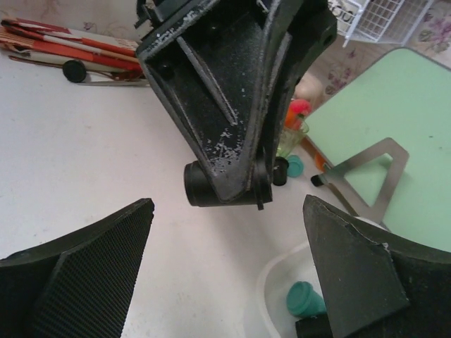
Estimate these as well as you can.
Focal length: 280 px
**Question:** How far away is the teal capsule near (304, 299) from the hand's fingertips, in millimeters? No need to be exact.
**Answer:** about 193 millimeters

**Question:** How far left or right of the fingertips is the black capsule near (198, 186), in millimeters? No need to be exact.
**Answer:** 9 millimeters left

